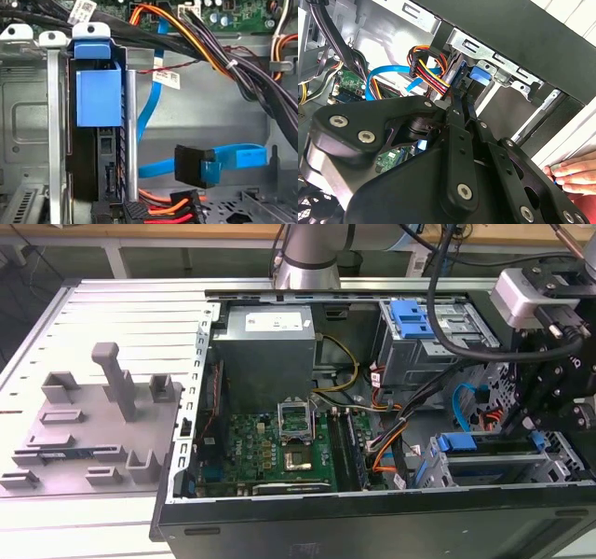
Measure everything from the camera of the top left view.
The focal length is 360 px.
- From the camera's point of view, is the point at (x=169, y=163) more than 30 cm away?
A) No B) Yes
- A
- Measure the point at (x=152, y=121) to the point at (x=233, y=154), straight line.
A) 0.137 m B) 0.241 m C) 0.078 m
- A
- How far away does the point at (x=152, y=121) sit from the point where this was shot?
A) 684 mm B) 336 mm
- B
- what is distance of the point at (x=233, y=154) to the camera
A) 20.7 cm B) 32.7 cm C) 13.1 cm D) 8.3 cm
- A
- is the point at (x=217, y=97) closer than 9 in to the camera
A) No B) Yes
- A
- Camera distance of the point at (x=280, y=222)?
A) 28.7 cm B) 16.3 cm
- A
